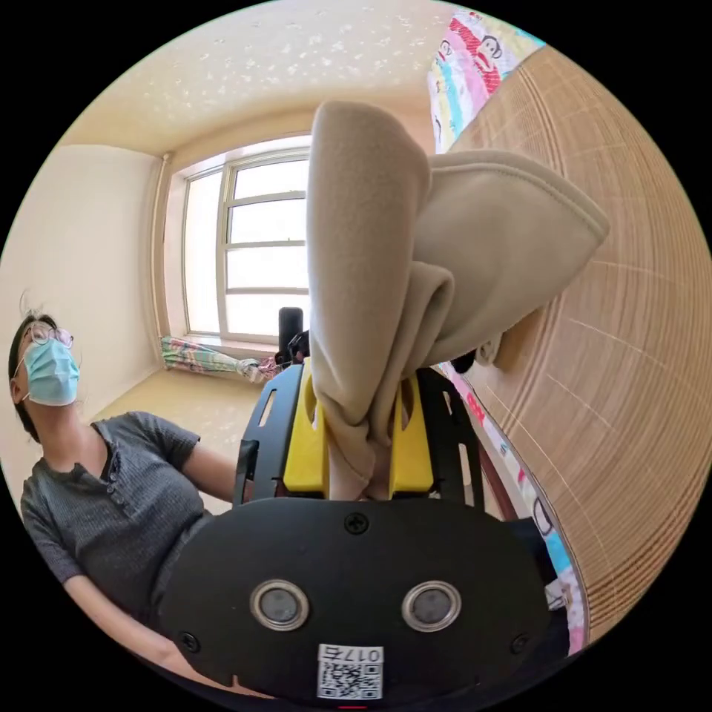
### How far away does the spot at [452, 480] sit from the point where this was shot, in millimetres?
60 mm.

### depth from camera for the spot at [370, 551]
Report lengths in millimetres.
39 mm.

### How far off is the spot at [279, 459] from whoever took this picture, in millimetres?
67 mm.

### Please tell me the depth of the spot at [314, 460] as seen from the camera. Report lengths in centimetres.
6.8 cm.

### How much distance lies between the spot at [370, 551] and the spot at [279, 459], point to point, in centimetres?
4.3 cm.

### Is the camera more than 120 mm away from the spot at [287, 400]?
No.

